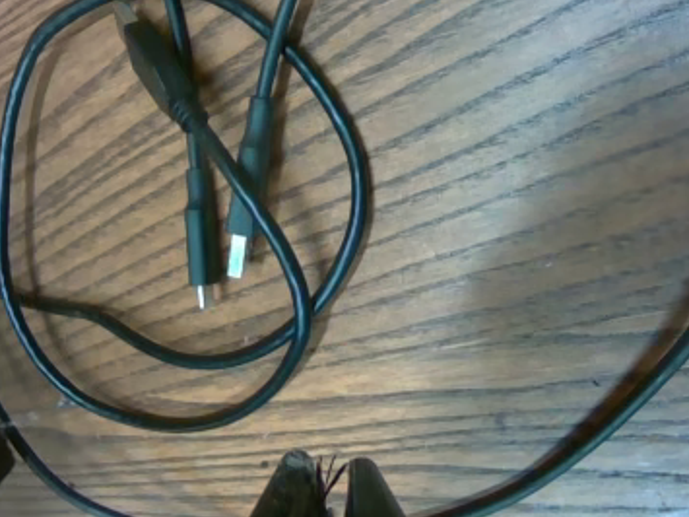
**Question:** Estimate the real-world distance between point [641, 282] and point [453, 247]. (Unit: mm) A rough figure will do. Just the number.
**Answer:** 44

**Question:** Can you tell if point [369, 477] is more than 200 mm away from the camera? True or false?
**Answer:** False.

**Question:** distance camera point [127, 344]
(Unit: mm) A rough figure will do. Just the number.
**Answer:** 218

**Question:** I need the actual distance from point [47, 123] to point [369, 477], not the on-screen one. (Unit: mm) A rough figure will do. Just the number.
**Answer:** 184

